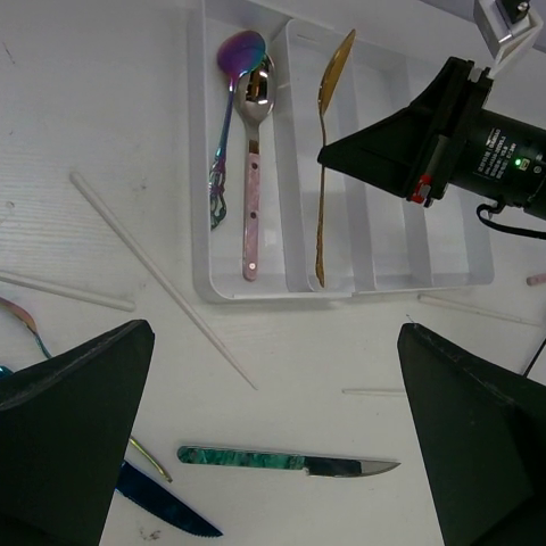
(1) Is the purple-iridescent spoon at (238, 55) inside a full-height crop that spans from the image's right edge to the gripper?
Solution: No.
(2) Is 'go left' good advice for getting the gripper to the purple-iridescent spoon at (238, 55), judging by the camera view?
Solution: Yes.
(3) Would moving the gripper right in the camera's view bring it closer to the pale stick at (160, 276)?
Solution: No.
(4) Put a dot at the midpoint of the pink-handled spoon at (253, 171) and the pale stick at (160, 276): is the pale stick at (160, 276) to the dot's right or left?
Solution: Left.
